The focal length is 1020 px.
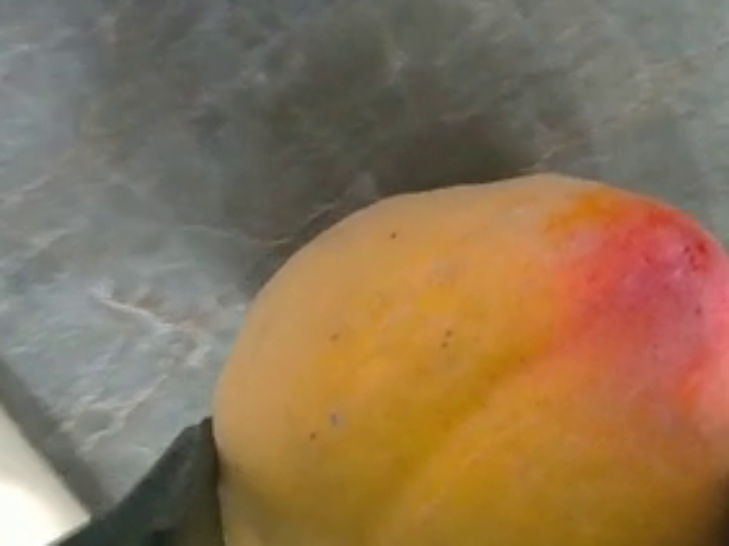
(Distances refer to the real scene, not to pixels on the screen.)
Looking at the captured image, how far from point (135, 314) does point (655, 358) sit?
0.100m

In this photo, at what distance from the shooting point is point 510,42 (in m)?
0.150

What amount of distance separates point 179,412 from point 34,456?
0.026 meters

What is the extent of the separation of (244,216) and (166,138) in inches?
0.69

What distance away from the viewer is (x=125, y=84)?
0.154 m

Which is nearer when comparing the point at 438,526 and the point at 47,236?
the point at 438,526

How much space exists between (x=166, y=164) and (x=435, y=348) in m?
0.069

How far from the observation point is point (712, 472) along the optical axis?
111 mm

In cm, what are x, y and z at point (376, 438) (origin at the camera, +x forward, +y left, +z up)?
(10.9, -0.1, -1.8)

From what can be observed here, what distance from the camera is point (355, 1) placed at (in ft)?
0.481

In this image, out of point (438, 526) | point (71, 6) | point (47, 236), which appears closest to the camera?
point (438, 526)

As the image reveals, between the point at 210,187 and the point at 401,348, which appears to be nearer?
the point at 401,348

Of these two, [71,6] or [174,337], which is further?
[174,337]

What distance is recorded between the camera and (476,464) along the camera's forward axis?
106 millimetres

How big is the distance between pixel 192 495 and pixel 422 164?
71 millimetres

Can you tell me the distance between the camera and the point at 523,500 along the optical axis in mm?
105

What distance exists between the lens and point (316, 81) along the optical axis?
0.154 meters

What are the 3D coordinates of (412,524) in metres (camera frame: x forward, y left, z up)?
(0.107, -0.005, -0.027)

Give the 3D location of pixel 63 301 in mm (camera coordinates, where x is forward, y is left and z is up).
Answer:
(178, 50, -5)

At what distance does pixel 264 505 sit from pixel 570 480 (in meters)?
0.033

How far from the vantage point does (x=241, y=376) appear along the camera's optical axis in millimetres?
125

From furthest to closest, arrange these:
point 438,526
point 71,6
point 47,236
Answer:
point 47,236 > point 71,6 > point 438,526

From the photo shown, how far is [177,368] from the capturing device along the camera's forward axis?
18.8 centimetres
